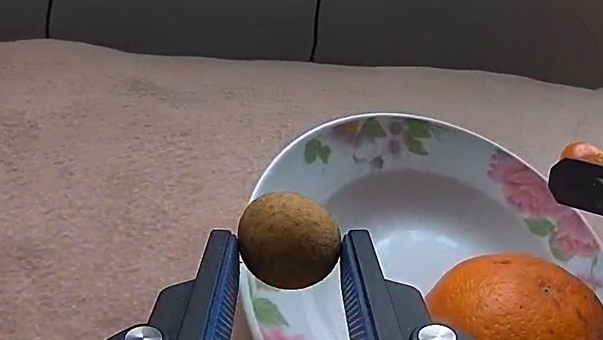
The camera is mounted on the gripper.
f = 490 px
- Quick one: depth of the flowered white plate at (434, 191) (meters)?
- Approx. 0.231 meters.
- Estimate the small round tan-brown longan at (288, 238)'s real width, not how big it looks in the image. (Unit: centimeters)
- Approx. 2.4 centimeters.
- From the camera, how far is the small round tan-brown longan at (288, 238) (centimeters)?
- Approx. 11.2 centimeters.
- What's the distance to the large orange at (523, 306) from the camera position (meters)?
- Approx. 0.130 meters.
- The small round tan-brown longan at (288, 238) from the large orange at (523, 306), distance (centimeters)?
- Approx. 7.9 centimeters.
